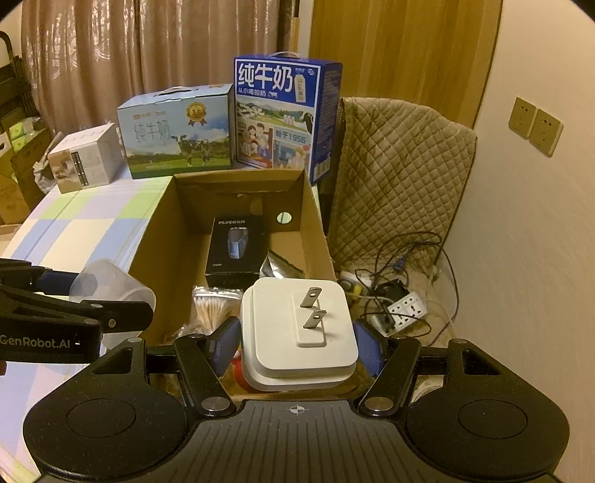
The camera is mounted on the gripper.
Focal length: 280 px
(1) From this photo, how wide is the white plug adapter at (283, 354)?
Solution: 2.1 in
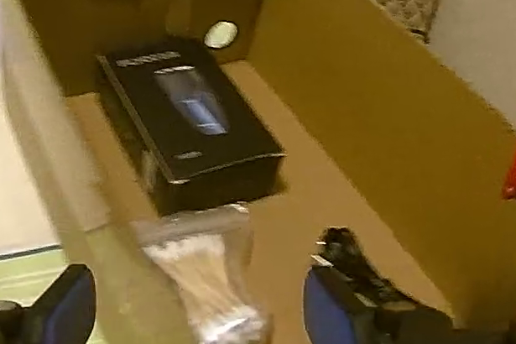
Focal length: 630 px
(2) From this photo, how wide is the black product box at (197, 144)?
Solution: 3.4 in
